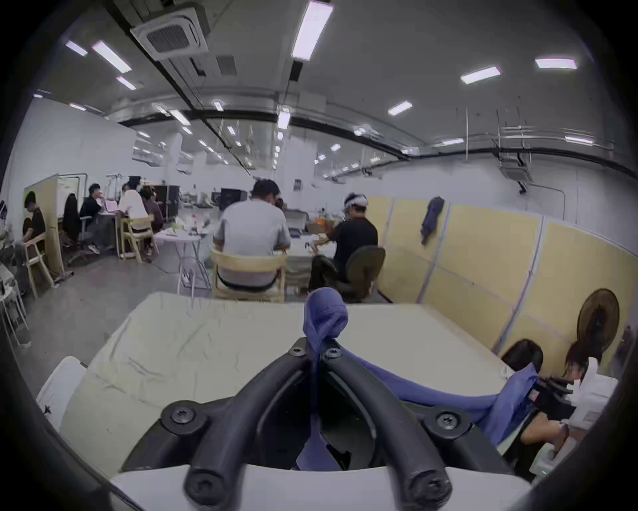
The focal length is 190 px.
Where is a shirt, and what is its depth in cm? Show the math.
Location: (355, 233)
Edges: (333, 260), (369, 221)
Apparent span = sqrt((369 - 333)^2 + (260 - 221)^2) = 53 px
Actual span ≈ 51.4 cm
Distance from the camera = focal length * actual span / apparent span = 190 * 51.4 / 53 = 184.3 cm
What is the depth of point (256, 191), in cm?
131.3
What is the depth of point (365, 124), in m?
6.31
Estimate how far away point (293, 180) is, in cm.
613.0
